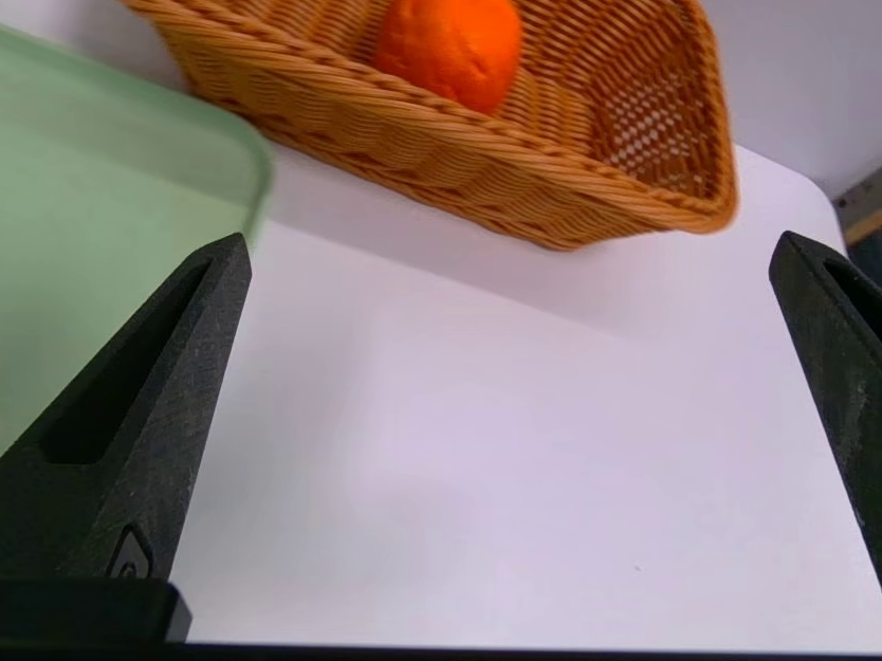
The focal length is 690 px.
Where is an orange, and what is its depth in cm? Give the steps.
Pixel: (449, 40)
Opposite edges: (389, 6), (518, 60)
Span in the image = √((518 − 389)² + (60 − 6)²) = 140 px
Actual span ≈ 6.6 cm
Distance = focal length × actual span / span in the image = 690 × 6.6 / 140 = 32.5 cm
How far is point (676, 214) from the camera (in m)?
0.298
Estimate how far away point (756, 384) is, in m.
0.391
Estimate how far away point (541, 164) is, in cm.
28.0
